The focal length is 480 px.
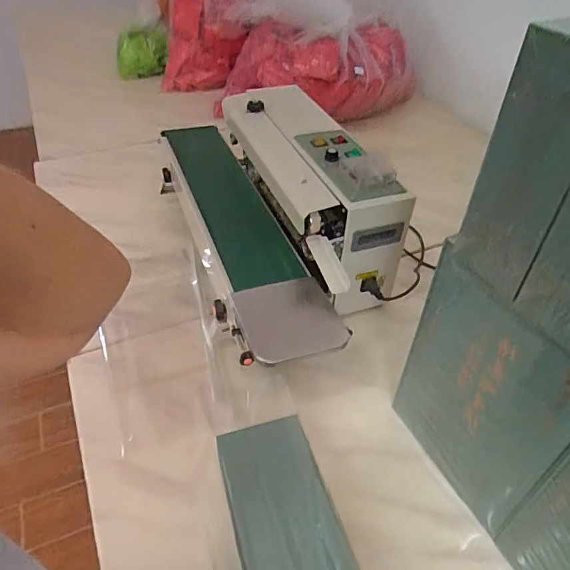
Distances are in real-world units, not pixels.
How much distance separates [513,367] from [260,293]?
15.57 inches

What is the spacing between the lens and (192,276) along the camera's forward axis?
100.4 centimetres

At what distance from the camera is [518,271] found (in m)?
0.482

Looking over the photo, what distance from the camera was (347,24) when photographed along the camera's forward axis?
1450mm

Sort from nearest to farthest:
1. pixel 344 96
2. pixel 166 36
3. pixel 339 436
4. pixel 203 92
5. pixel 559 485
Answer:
pixel 559 485 → pixel 339 436 → pixel 166 36 → pixel 344 96 → pixel 203 92

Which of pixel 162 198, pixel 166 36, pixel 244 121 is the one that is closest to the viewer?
pixel 244 121

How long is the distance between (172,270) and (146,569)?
56.2 centimetres

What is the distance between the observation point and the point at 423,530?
2.202 feet

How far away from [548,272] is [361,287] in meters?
0.465

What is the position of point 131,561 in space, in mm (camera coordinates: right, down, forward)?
(-202, 363, 632)

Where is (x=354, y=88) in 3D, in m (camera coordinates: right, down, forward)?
(0.212, -0.597, 1.461)

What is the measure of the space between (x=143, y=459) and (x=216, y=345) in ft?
0.739

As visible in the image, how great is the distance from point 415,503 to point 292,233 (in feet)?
1.575

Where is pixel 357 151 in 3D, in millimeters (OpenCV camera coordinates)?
(130, -241, 867)

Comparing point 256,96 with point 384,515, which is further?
point 256,96

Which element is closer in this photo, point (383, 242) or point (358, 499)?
point (358, 499)

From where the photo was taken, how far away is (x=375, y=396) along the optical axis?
2.673ft

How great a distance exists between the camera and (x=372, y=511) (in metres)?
0.693

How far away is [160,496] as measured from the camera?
2.234 ft

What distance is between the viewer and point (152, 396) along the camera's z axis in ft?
2.658

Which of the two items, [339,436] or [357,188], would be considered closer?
[339,436]

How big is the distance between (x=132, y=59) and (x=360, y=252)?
3.726 feet

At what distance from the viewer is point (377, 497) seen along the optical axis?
707 mm
